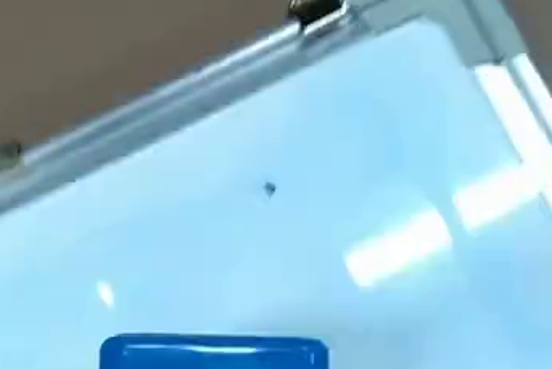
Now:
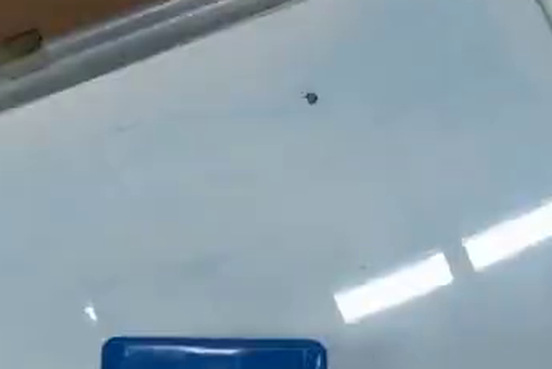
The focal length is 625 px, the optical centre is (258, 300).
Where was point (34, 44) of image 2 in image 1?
[16, 154]
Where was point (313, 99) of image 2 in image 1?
[271, 189]
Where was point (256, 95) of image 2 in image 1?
[221, 187]
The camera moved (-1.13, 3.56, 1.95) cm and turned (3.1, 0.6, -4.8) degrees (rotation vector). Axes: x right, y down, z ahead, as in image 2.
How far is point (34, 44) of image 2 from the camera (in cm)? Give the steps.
Same point in image 1: (16, 154)
Lens distortion: small
Without the rotation = (16, 154) rotated by (-3.1, -0.6, 4.8) degrees = (23, 169)
Shift in y = 169 - 44 = 125 px
Pixels from centre = 169 - 300 = -131 px
Depth = (focal length * move down - pixels from centre * move ahead) / shift = (625 * 3.56 - (-131) * 1.95) / 125 = (2225 - (-255.45)) / 125 = 2480.45 / 125 = 19.8 cm
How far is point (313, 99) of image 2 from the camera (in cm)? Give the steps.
Same point in image 1: (271, 189)
Lens distortion: small
Without the rotation = (271, 189) rotated by (-3.1, -0.6, 4.8) degrees = (272, 225)
Shift in y = 225 - 99 = 126 px
Pixels from centre = 225 - 300 = -75 px
Depth = (focal length * move down - pixels from centre * move ahead) / shift = (625 * 3.56 - (-75) * 1.95) / 126 = (2225 - (-146.25)) / 126 = 2371.25 / 126 = 18.8 cm
